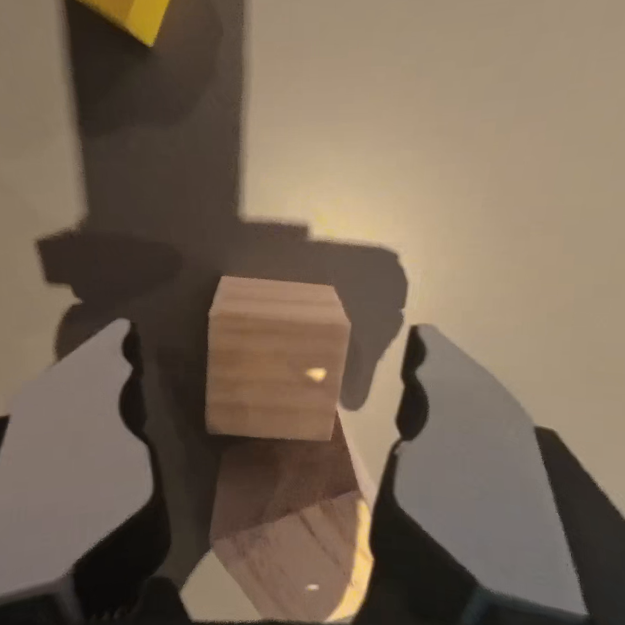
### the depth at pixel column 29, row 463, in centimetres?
~7.0 centimetres

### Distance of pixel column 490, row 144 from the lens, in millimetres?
~149 millimetres

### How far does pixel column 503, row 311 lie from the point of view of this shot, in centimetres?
~16.9 centimetres

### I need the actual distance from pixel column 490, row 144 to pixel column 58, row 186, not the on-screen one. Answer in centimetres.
~13.6 centimetres

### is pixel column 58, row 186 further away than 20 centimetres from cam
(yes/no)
no

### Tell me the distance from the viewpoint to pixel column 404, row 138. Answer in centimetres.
~14.6 centimetres

